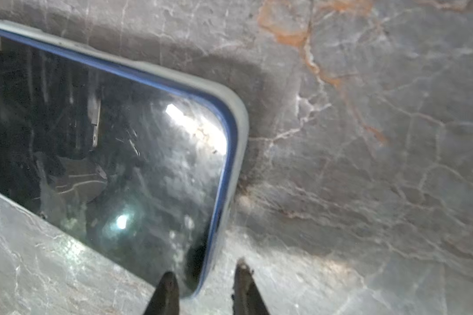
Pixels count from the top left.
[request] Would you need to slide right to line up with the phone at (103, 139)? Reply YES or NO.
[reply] NO
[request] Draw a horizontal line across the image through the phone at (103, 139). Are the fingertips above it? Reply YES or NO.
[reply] NO.
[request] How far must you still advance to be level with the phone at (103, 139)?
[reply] The phone at (103, 139): 2.8cm.
